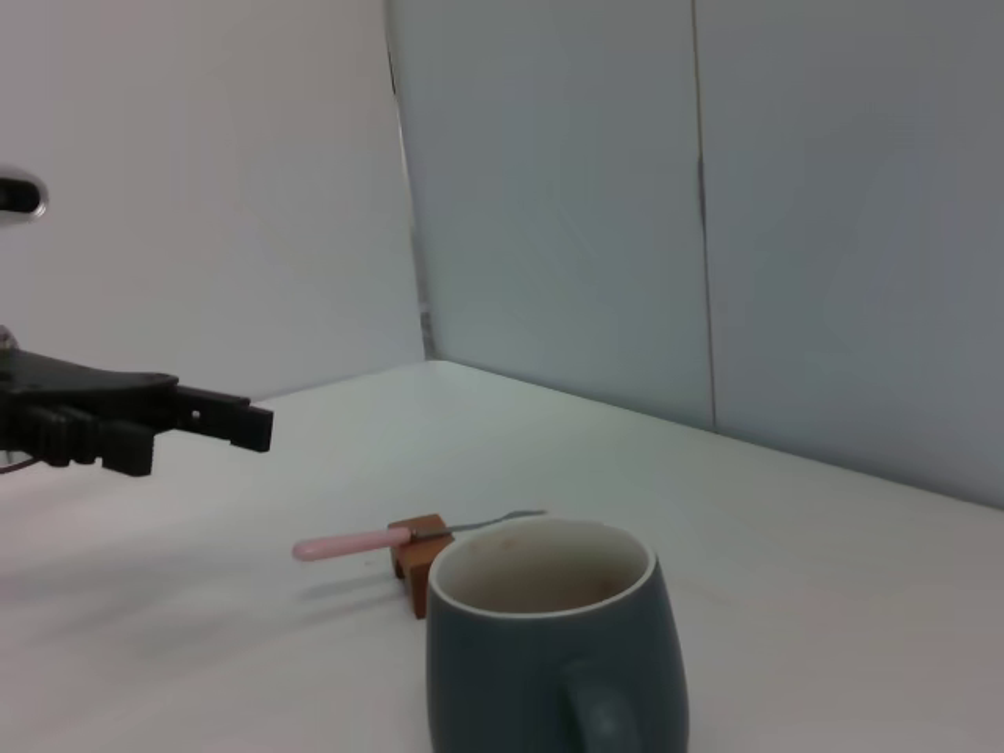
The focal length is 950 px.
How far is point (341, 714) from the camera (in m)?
0.406
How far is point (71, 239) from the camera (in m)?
0.817
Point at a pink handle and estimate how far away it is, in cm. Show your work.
Pixel: (311, 549)
Opposite edges: (292, 553), (412, 536)
Span in pixels = √((412 - 292)² + (553 - 536)²) = 121 px
Actual span ≈ 6.1 cm
Depth = focal length · actual span / span in pixels = 950 · 6.1 / 121 = 47.9 cm
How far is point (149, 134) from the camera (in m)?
0.840
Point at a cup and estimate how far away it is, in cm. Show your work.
Pixel: (556, 647)
Opposite edges: (429, 635), (675, 635)
Span in pixels = 675 - 429 = 246 px
Actual span ≈ 7.9 cm
Depth = focal length · actual span / span in pixels = 950 · 7.9 / 246 = 30.5 cm
